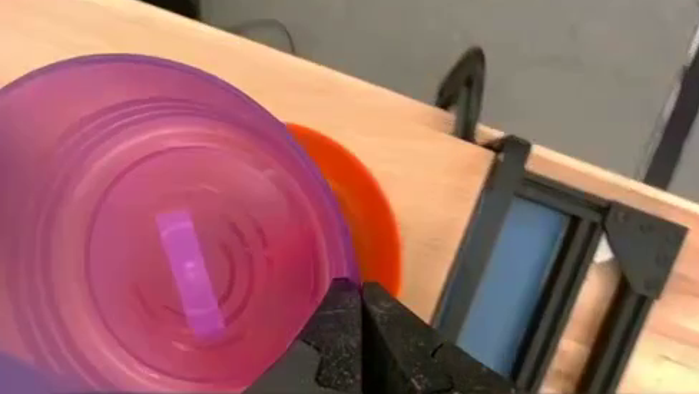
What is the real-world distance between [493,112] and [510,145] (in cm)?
114.9

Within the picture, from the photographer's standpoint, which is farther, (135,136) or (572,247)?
(572,247)

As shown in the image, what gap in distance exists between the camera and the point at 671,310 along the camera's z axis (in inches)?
15.30

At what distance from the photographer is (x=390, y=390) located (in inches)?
2.85

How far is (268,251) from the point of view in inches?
5.36

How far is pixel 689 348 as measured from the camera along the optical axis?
389 mm

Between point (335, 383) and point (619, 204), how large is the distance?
385 mm

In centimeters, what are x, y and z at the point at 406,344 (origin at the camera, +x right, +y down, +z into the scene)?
(0.9, 2.3, 7.3)

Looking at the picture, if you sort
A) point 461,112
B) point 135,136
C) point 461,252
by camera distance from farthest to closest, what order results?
point 461,112 → point 461,252 → point 135,136

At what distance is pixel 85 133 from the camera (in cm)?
13.2

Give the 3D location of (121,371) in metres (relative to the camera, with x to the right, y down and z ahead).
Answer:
(-0.071, 0.054, 0.136)

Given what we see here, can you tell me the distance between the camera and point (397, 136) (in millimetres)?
257

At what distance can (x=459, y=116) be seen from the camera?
38.0cm

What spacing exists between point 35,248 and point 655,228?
1.366 feet

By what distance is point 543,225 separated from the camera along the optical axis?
0.398 meters

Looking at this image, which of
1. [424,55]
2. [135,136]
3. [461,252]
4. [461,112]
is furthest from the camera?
[424,55]

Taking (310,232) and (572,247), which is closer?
(310,232)

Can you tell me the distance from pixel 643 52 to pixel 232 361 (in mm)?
1509

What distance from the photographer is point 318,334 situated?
0.075 meters

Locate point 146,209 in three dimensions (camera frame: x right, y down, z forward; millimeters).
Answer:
(-62, 4, 136)

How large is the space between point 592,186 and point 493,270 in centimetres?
10.2

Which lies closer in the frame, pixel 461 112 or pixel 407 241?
pixel 407 241

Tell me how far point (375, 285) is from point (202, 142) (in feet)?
0.225
